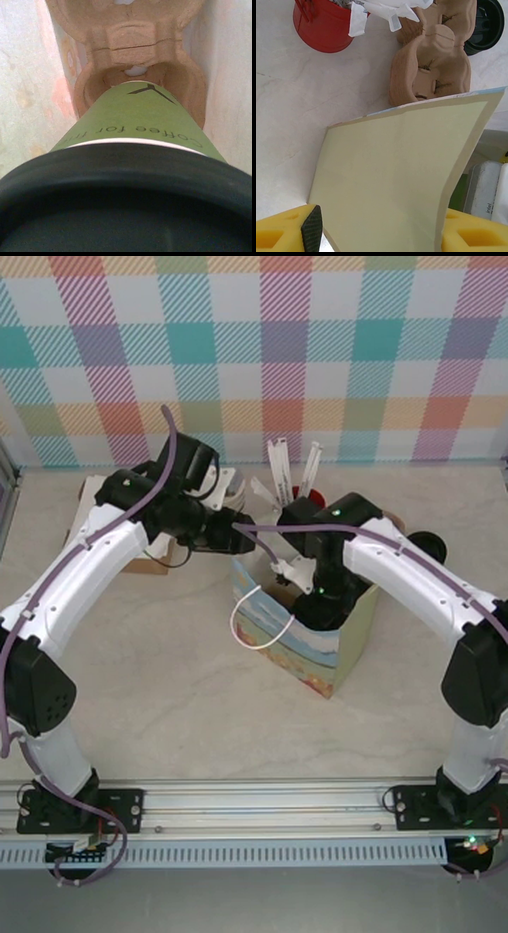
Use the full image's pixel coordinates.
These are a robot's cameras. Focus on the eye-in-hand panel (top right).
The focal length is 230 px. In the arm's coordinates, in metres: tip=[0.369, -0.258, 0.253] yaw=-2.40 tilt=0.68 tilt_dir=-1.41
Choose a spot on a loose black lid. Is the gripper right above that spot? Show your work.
Loose black lid: pixel (485, 21)
Where the gripper would land: (299, 173)
Error right in the picture ≈ 0.302 m
Error up in the picture ≈ 0.255 m
Picture right, in the arm's axes = (cos(yaw), sin(yaw)) = (cos(-2.40), sin(-2.40)) = (-0.737, -0.675)
Picture up, in the arm's axes = (-sin(yaw), cos(yaw)) = (0.675, -0.737)
Move = error right × picture right + error up × picture up = 0.302 × (-0.737, -0.675) + 0.255 × (0.675, -0.737) = (-0.050, -0.392) m
Goal = tip + move = (0.369, -0.258) + (-0.050, -0.392) = (0.319, -0.650) m
Distance to move = √((-0.050)² + (-0.392)²) = 0.395 m
Lined up (within 0.02 m)? 0.395 ≥ 0.02, so no
